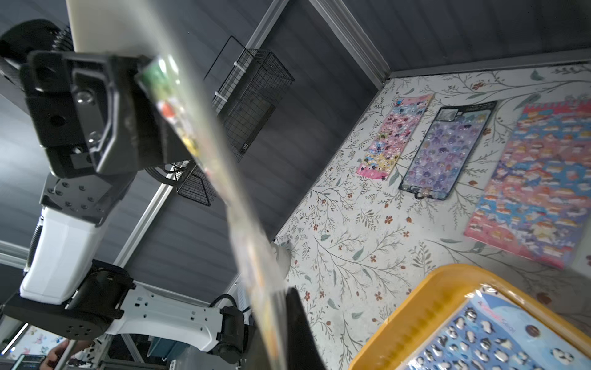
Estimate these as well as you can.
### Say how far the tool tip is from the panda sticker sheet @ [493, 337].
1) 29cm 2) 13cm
1

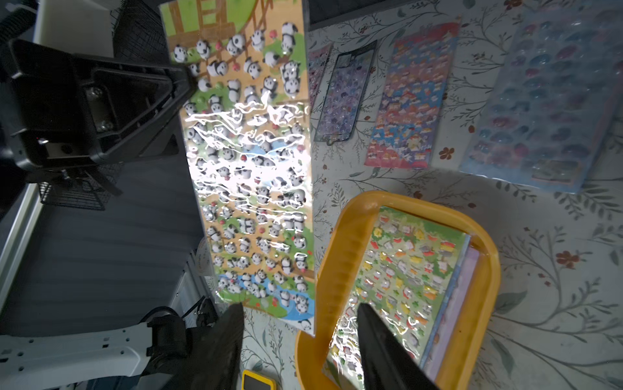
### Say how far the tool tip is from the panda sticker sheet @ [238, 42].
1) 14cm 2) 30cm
1

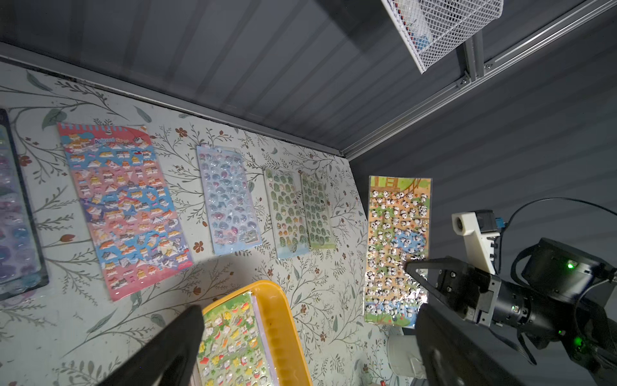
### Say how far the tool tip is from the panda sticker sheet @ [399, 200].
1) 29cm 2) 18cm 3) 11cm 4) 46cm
1

